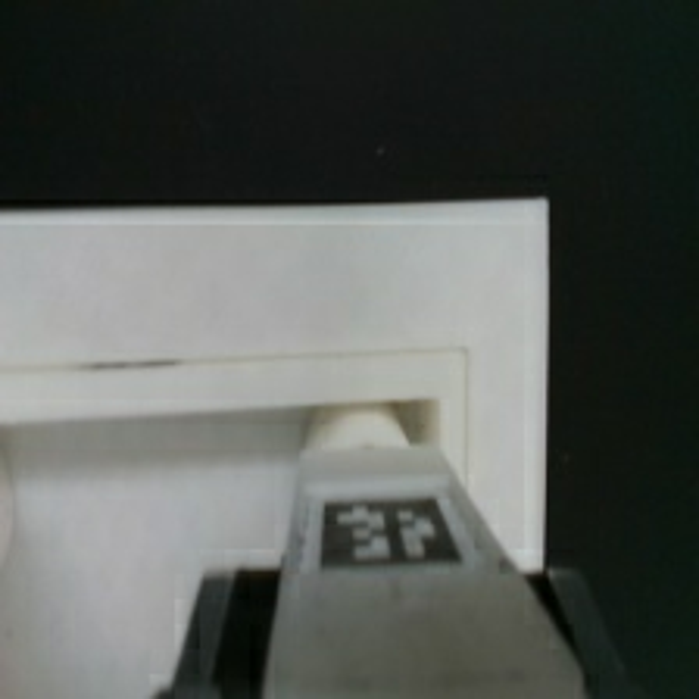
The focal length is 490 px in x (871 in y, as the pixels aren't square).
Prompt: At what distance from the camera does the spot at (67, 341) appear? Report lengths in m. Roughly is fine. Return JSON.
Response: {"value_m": 0.11}

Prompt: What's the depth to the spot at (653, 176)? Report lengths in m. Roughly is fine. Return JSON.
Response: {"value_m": 0.15}

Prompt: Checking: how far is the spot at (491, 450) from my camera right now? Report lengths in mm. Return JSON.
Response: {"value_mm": 125}

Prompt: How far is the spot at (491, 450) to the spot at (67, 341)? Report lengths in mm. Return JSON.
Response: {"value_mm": 103}

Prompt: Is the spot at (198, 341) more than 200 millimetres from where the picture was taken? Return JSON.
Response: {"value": false}

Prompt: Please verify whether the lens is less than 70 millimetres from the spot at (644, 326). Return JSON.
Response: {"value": false}

